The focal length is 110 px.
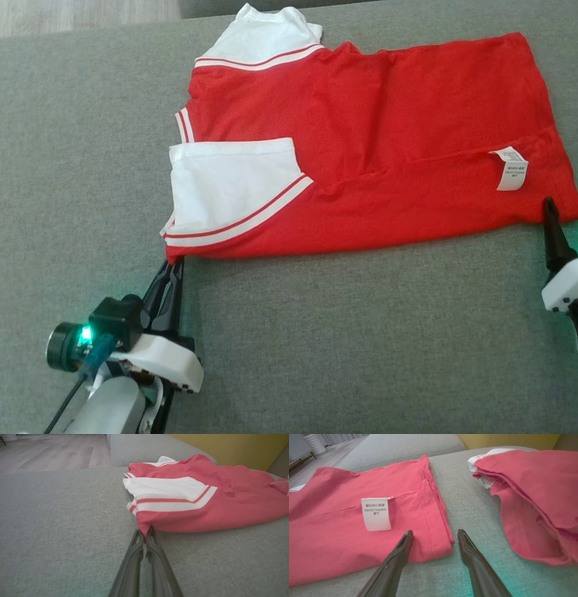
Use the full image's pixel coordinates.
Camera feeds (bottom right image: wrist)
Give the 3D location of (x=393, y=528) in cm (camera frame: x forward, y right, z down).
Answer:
(12.0, -4.3, 0.5)

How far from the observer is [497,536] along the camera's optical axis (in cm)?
10.6

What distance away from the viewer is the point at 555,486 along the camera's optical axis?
0.250 feet

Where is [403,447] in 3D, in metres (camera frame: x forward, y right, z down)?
(0.409, -0.113, -0.285)

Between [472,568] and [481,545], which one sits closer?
[472,568]

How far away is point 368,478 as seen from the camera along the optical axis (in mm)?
215

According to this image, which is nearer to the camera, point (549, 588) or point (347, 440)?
point (549, 588)

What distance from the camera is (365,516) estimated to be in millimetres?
110

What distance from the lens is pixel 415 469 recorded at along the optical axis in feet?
0.682

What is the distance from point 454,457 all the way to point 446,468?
0.063 metres

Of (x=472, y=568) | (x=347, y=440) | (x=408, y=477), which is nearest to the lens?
(x=472, y=568)

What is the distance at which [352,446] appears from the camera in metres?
2.136

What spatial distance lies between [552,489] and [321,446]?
11.935ft

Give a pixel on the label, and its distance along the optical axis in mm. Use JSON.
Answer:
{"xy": [376, 512], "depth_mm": 111}

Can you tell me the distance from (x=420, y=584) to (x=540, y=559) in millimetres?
91

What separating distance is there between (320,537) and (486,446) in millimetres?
510

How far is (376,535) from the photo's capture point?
11.7 centimetres

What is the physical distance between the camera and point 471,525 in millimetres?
116
